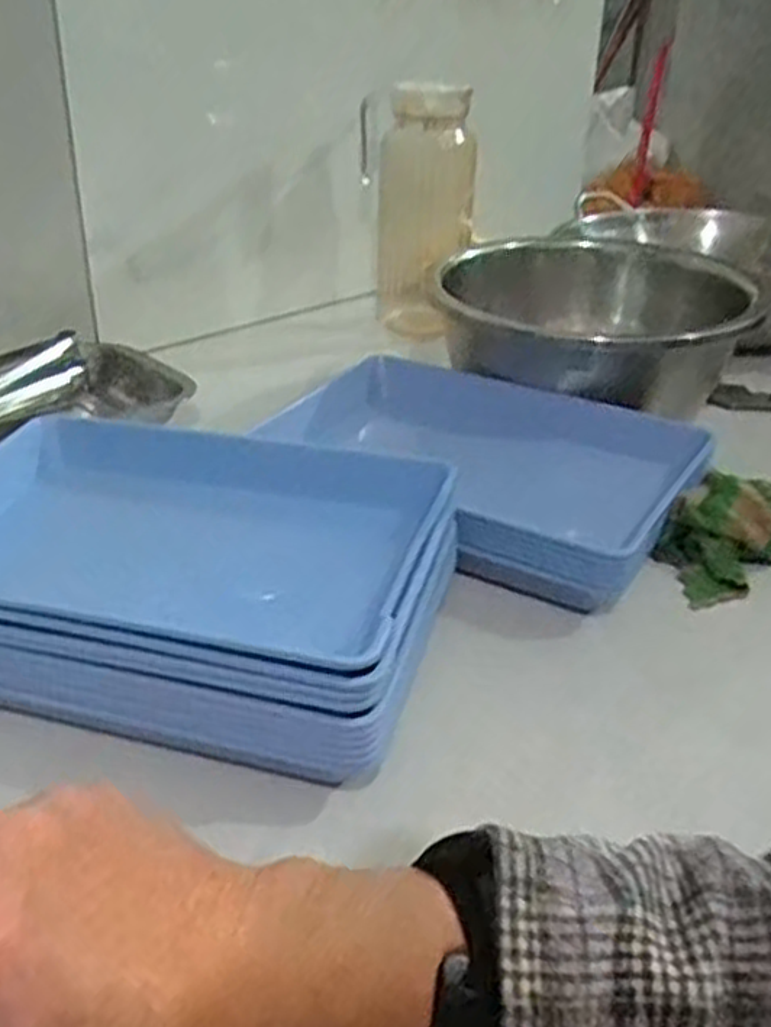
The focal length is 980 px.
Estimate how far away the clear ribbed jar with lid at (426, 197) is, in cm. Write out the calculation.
Edges: (433, 83), (415, 341)
Physical size ≈ 23.1 cm
Size in pixels = √((433 − 415)² + (341 − 83)²) = 259 px
Distance = focal length × physical size ÷ size in pixels = 980 × 23.1 ÷ 259 = 87.4 cm
